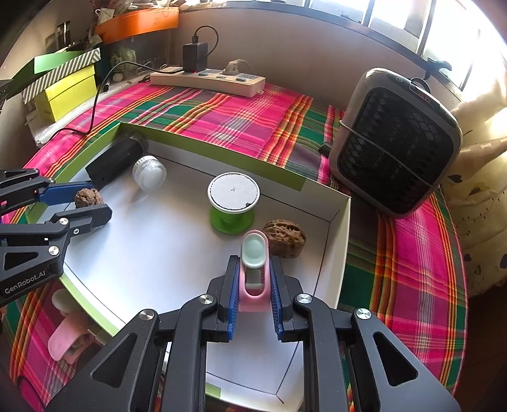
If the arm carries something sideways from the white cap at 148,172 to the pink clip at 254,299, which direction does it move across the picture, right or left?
right

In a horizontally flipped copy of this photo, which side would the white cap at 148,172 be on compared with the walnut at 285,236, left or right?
right

